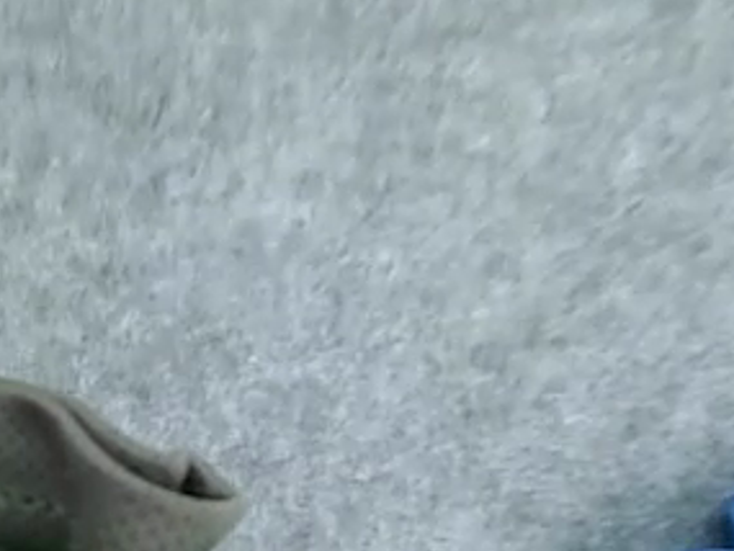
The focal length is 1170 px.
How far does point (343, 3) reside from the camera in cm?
28.0

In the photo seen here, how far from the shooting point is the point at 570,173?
286 mm

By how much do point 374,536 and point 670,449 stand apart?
7.3 centimetres

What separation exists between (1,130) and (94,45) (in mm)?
29

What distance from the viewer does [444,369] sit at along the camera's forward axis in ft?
0.892

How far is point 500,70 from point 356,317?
68 mm

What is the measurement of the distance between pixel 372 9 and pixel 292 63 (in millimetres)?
23

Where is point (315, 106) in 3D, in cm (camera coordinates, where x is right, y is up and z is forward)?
(-1.2, 3.9, 27.4)

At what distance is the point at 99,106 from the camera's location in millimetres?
263

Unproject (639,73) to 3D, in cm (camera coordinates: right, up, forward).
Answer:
(6.3, 4.7, 29.3)

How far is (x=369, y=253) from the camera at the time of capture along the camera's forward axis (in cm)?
27.2

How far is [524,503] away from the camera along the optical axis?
0.272m

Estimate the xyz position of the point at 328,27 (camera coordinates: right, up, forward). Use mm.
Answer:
(-9, 57, 278)

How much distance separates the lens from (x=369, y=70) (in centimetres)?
27.9

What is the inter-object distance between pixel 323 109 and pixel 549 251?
62mm

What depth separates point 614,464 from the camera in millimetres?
278

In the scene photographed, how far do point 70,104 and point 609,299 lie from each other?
132 millimetres

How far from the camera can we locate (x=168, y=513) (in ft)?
0.420
